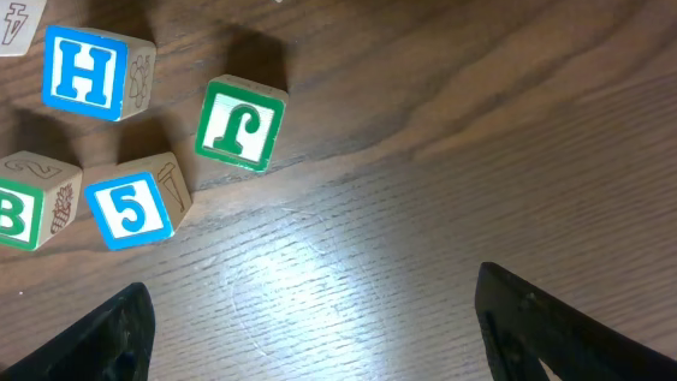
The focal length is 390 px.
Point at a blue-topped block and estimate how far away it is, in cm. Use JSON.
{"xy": [98, 64], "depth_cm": 14.2}
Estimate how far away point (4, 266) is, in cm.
20.1
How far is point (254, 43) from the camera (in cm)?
17.0
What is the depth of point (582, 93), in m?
0.177
